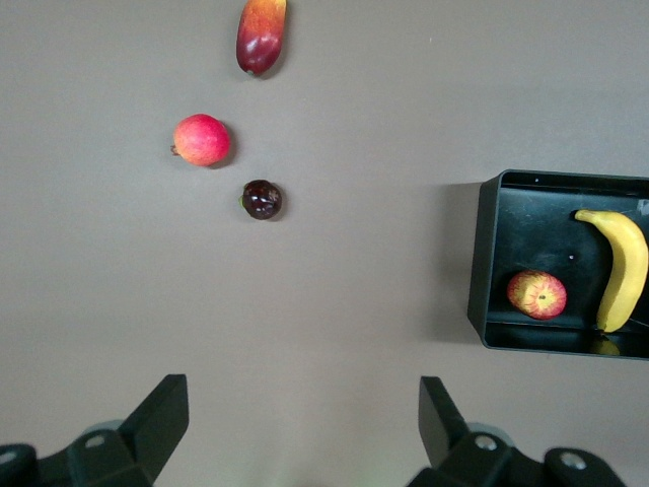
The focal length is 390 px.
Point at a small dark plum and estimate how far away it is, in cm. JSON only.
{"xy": [260, 198], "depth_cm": 57.8}
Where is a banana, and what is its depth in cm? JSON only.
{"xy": [625, 286], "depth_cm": 57.6}
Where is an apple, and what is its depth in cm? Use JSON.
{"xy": [534, 291], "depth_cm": 55.7}
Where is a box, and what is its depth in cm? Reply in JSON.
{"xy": [528, 228], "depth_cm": 61.3}
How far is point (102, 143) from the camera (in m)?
0.64
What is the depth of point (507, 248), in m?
0.62
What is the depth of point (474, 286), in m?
0.60
